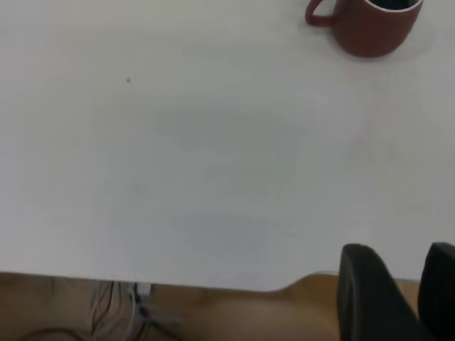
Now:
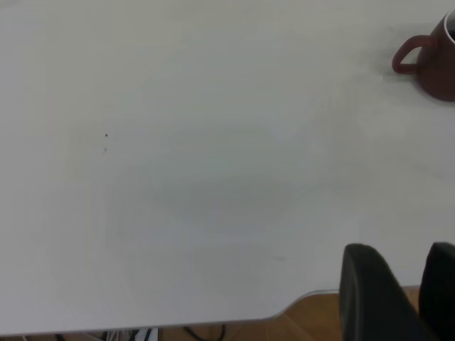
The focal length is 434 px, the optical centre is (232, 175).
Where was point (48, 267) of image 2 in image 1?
[60, 211]
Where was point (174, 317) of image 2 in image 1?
[180, 278]
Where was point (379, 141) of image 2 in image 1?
[411, 126]
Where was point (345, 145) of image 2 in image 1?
[375, 126]
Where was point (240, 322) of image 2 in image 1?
[244, 291]
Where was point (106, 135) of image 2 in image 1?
[129, 79]
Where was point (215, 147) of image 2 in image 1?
[240, 110]
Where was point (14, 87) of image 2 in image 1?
[36, 15]
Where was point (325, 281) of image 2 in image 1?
[332, 264]
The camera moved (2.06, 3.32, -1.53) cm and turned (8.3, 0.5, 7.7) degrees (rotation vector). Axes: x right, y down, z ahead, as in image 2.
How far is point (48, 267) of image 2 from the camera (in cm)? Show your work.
In image 1: (60, 211)
Lens distortion: small
With the camera's turn undone = (60, 211) rotated by (-8.3, -0.5, -7.7) degrees = (62, 300)
Parallax in y = 300 − 267 = 33 px
Pixels from centre = 300 − 175 = 125 px
Depth = (focal length × move down − pixels from centre × move ahead) / parallax = (434 × 3.32 − 125 × (-1.53)) / 33 = (1440.88 − (-191.25)) / 33 = 1632.13 / 33 = 49.5 cm
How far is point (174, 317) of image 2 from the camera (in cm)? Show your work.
In image 1: (180, 278)
Lens distortion: small
With the camera's turn undone = (180, 278) rotated by (-8.3, -0.5, -7.7) degrees = (193, 354)
Parallax in y = 354 − 317 = 37 px
Pixels from centre = 354 − 175 = 179 px
Depth = (focal length × move down − pixels from centre × move ahead) / parallax = (434 × 3.32 − 179 × (-1.53)) / 37 = (1440.88 − (-273.87)) / 37 = 1714.75 / 37 = 46.3 cm
